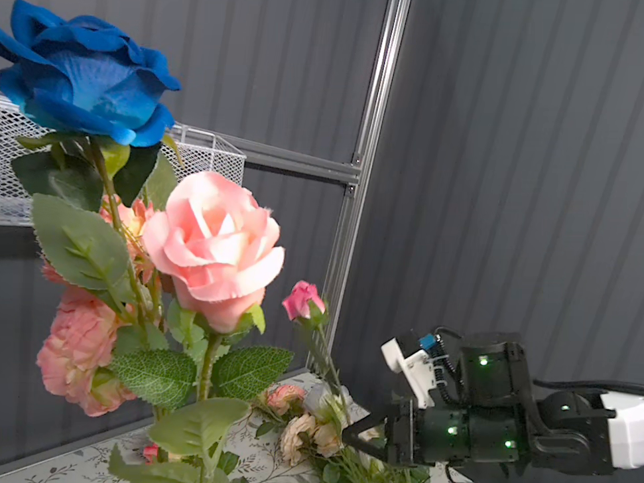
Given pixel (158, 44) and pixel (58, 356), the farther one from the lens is pixel (158, 44).
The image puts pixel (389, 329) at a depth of 992mm.
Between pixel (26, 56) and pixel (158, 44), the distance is 496mm.
